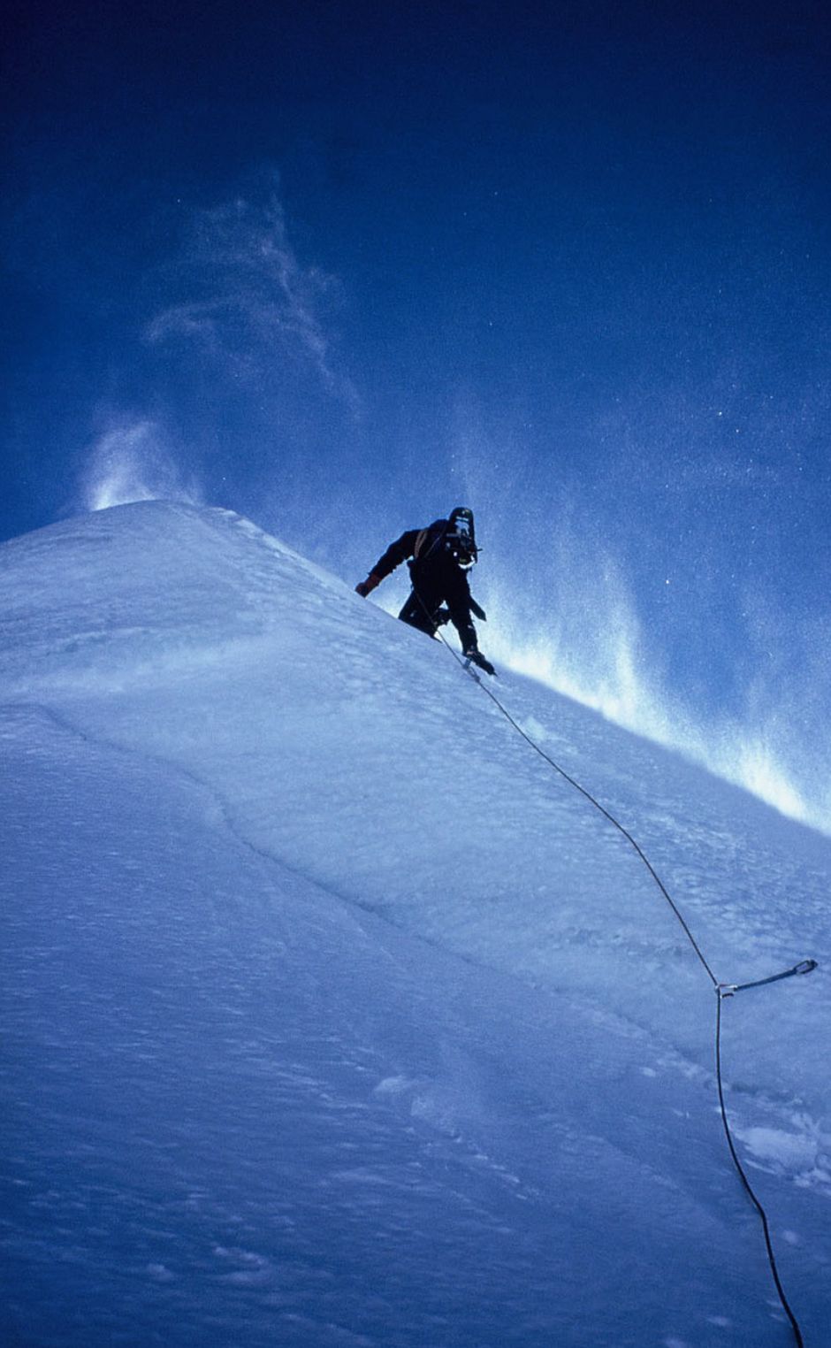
From the rope anchor seen at (761, 982) to the spot at pixel (557, 891) it is 1.04 meters.
From the spot at pixel (739, 999) to the spot at pixel (795, 980) it is 0.32 meters.
The range from the camera to the rope anchor is 3.89 meters.
The spot at pixel (557, 891) lies at roughly 4.31 meters from the camera.
The range from the camera to the spot at pixel (581, 897) is 4.29 meters.
The spot at pixel (795, 980) is at a depth of 3.91 meters.
The depth of the spot at pixel (739, 999) is 3.82 meters.
